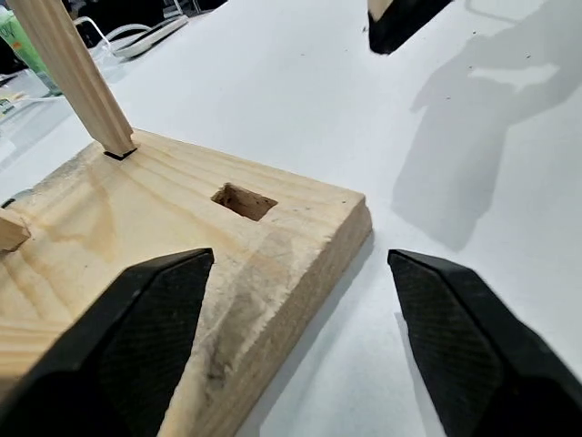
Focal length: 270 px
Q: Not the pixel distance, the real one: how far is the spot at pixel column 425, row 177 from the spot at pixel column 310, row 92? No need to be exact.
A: roughly 6 inches
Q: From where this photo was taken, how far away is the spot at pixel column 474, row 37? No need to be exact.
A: Somewhere near 8 inches.
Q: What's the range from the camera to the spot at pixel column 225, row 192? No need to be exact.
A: 6 inches from the camera.
